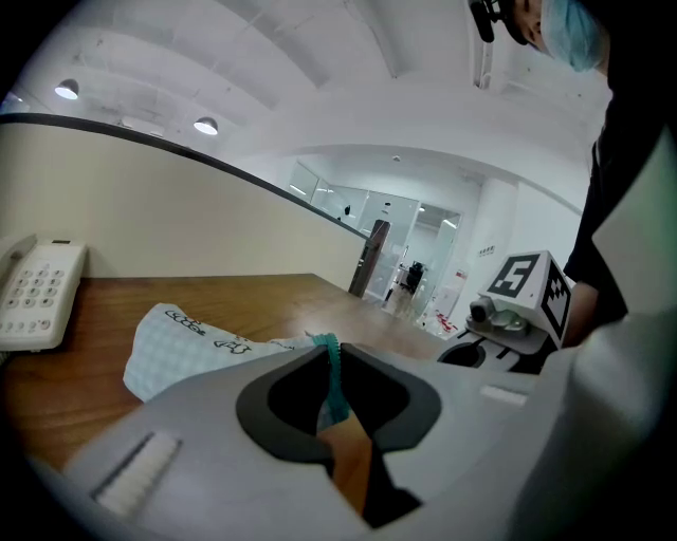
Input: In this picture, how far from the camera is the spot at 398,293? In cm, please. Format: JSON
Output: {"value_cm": 418.1}
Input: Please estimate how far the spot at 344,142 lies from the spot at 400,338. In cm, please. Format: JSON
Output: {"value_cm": 261.3}
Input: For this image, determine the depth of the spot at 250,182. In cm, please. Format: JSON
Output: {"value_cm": 34.8}
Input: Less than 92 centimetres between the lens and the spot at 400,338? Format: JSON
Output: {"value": true}
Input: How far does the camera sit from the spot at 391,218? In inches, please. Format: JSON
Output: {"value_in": 146.0}
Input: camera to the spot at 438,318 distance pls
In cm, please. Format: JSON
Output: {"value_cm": 156.0}
